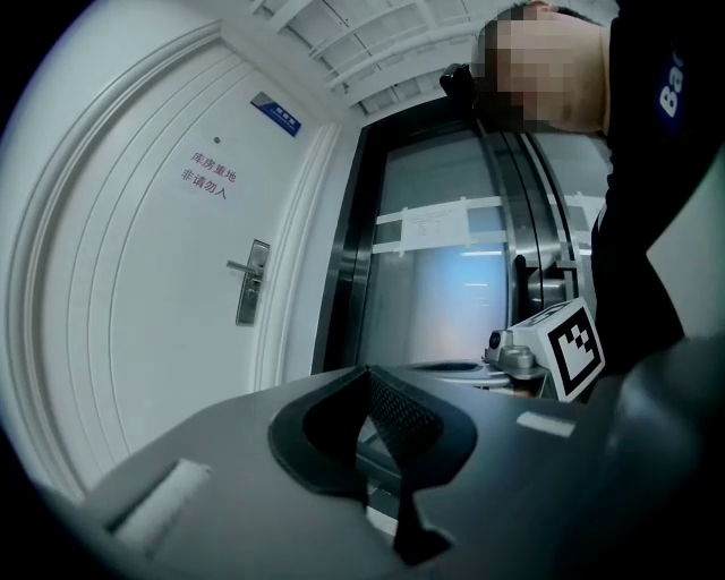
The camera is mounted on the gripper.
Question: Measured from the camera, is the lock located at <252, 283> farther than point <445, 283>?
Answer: no

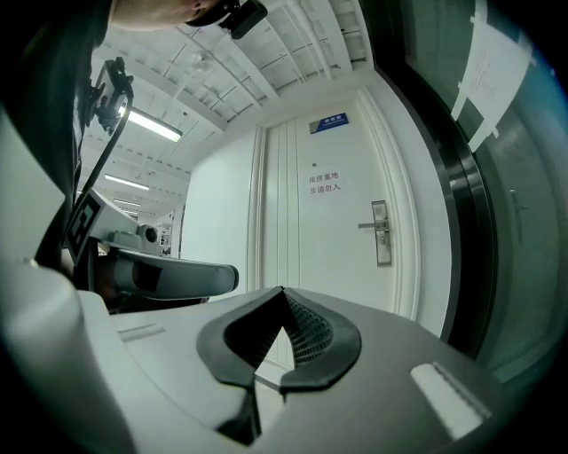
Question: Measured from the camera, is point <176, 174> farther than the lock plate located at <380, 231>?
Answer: yes

